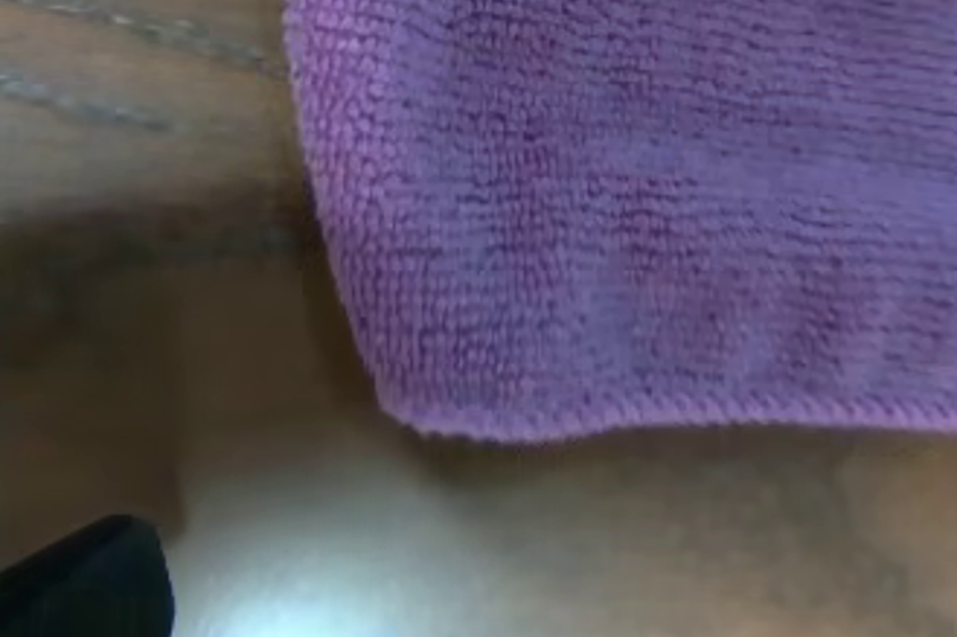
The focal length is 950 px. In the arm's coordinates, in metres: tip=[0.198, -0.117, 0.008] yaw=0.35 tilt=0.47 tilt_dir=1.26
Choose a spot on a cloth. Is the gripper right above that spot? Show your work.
Cloth: pixel (818, 59)
Where the gripper would land: (526, 494)
Offset right in the picture ≈ 0.033 m
Offset up in the picture ≈ 0.053 m
Picture right, in the arm's axes = (cos(yaw), sin(yaw)) = (cos(0.35), sin(0.35)) = (0.939, 0.343)
Picture up, in the arm's axes = (-sin(yaw), cos(yaw)) = (-0.343, 0.939)
Move = offset right × picture right + offset up × picture up = 0.033 × (0.939, 0.343) + 0.053 × (-0.343, 0.939) = (0.013, 0.061) m
Target = tip + move = (0.198, -0.117) + (0.013, 0.061) = (0.211, -0.056) m
Length of the move = √(0.013² + 0.061²) = 0.062 m
Lined up (within 0.02 m)? 0.062 ≥ 0.02, so no
